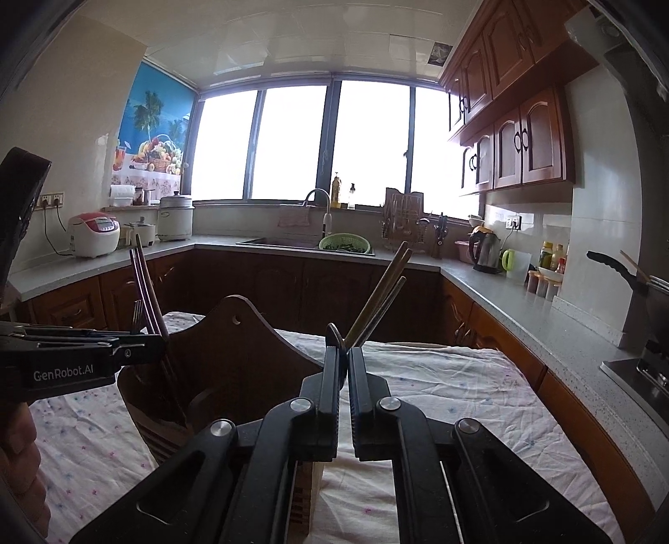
- 3D dist pixel (517, 198) to pixel (179, 393): 5.8 feet.
- pixel (387, 477) range from camera: 0.7 feet.
- pixel (325, 209) or pixel (198, 285) in front: Pixel (198, 285).
- pixel (517, 198) distance to camera: 4.1 feet.
- pixel (135, 191) camera distance: 4.2 feet.
- depth to pixel (230, 161): 6.4 feet.
- range to pixel (179, 393): 0.5 feet.
